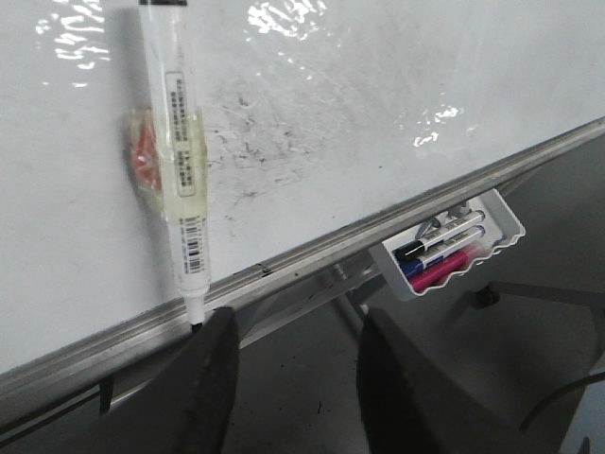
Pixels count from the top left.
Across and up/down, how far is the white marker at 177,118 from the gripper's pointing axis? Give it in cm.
Shift 4.3 centimetres to the left and 4.4 centimetres up.
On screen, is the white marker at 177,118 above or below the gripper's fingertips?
The white marker at 177,118 appears above the gripper's fingertips in the image.
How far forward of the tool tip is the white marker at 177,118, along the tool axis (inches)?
The white marker at 177,118 is 2.7 inches ahead.
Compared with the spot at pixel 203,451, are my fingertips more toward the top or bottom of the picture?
The fingertips are nearer the top of the picture than the spot at pixel 203,451.
